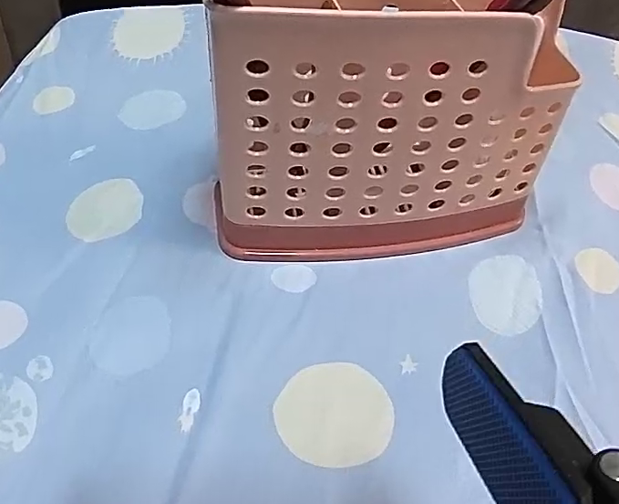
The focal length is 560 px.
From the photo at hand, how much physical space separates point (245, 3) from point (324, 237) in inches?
5.34

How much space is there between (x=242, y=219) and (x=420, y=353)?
111mm

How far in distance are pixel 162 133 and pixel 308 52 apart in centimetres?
17.9

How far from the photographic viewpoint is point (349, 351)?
0.874 feet

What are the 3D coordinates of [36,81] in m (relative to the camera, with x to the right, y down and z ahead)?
(-0.213, -0.132, 0.389)

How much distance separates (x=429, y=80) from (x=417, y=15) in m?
0.033

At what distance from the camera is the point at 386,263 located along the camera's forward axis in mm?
302

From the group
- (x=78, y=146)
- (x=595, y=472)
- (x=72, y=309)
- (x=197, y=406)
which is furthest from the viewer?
(x=78, y=146)

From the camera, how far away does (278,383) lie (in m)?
0.253

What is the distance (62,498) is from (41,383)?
2.33 inches

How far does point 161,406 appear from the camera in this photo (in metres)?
0.239

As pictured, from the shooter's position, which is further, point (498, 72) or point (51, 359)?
point (51, 359)

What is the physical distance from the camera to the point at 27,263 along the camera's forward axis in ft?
0.921

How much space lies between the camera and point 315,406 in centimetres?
24.7

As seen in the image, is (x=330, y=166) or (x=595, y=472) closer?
(x=595, y=472)

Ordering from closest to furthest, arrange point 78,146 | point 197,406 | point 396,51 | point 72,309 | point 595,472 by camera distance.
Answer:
point 595,472 < point 396,51 < point 197,406 < point 72,309 < point 78,146

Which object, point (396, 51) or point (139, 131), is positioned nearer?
point (396, 51)

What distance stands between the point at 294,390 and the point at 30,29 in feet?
2.434

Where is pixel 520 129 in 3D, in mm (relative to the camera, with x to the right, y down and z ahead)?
(107, -58, 262)

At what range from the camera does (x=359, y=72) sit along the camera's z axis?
0.216 meters

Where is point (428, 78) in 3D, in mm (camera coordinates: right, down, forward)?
(51, -70, 222)

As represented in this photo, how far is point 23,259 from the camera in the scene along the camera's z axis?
0.926 ft

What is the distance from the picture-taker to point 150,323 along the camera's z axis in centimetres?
26.6
